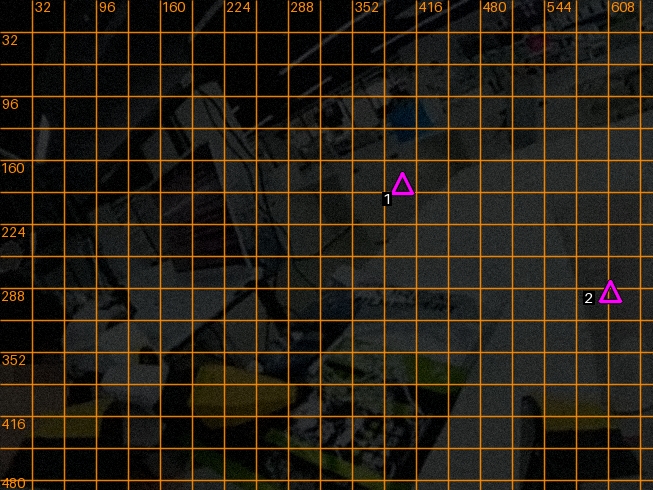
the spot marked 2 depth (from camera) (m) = 0.18
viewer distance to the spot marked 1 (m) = 2.81
